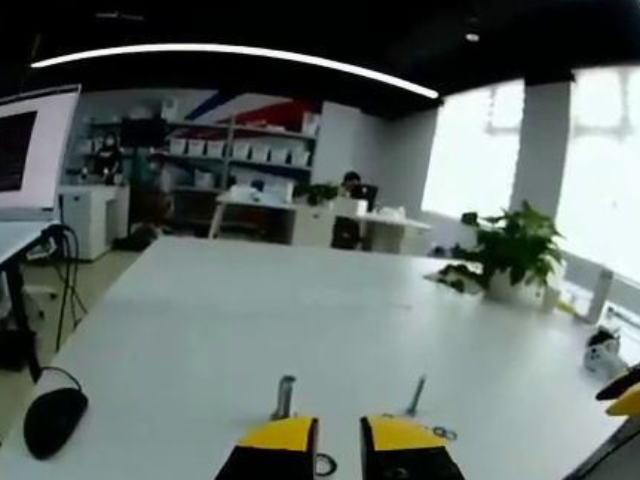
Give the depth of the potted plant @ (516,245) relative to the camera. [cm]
About 90.4 cm
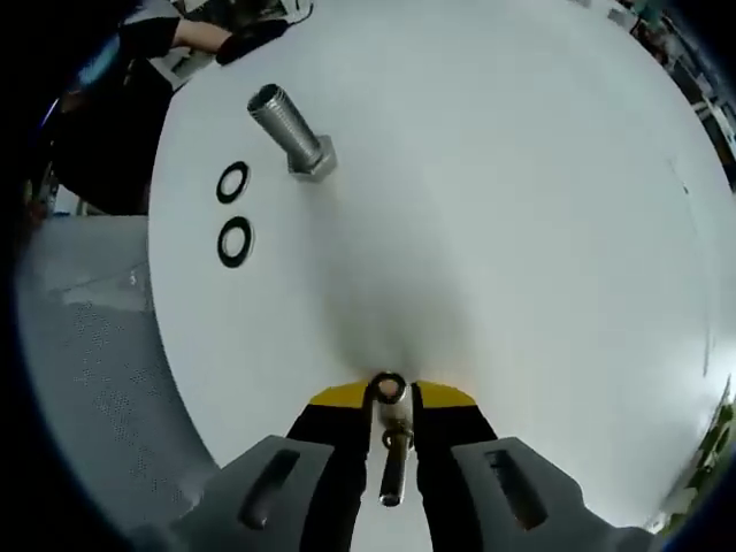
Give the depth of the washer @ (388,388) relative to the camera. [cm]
About 12.4 cm
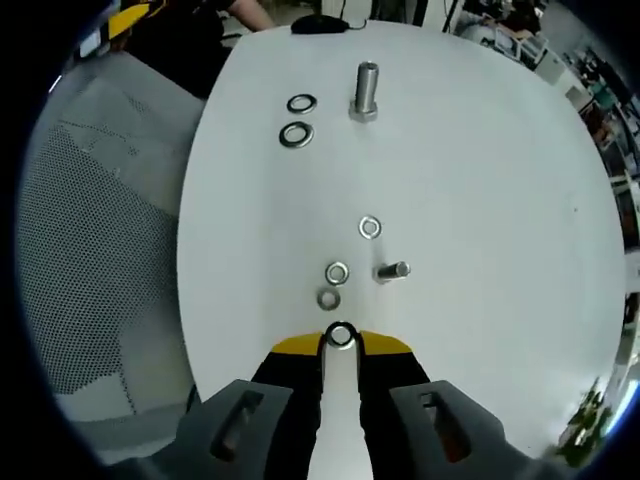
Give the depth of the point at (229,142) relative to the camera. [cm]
About 20.5 cm
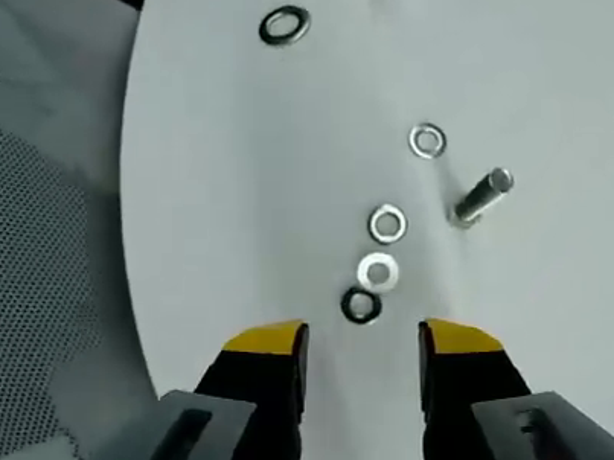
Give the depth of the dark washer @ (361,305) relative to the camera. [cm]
About 15.0 cm
